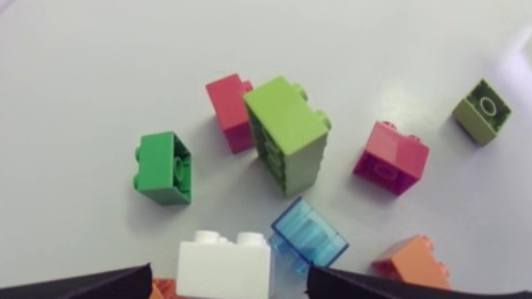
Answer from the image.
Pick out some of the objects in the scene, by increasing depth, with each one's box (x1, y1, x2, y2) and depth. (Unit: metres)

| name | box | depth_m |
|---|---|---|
| lime green toy brick | [244, 77, 331, 197] | 0.106 |
| orange toy brick | [373, 236, 450, 290] | 0.113 |
| red toy brick | [353, 121, 430, 195] | 0.127 |
| translucent blue toy brick | [269, 198, 349, 275] | 0.129 |
| lime green toy brick | [133, 132, 191, 205] | 0.148 |
| red toy brick | [206, 74, 253, 154] | 0.154 |

